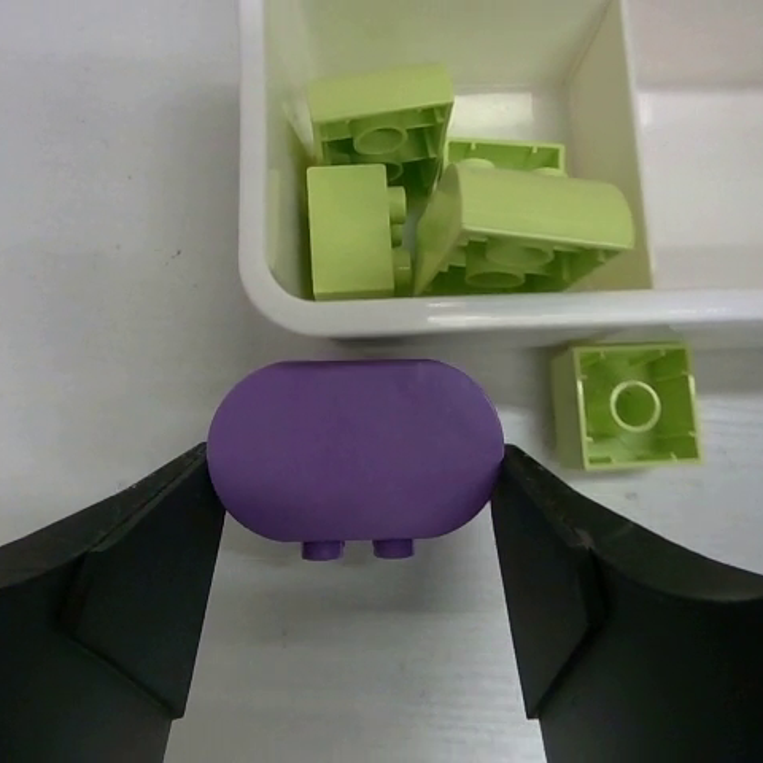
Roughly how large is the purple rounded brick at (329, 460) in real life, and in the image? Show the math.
Real span ≈ 6.1 cm
Edges: (209, 463), (501, 457)
Apparent span = √((501 − 209)² + (463 − 457)²) = 292 px
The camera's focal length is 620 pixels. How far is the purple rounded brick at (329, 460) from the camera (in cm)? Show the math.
Depth = focal length × real span / apparent span = 620 × 6.1 / 292 = 13.0 cm
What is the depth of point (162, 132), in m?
0.184
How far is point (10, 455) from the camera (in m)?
0.169
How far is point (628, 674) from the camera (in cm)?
6.7
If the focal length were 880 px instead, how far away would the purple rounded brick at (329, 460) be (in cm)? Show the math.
Depth = focal length × real span / apparent span = 880 × 6.1 / 292 = 18.4 cm
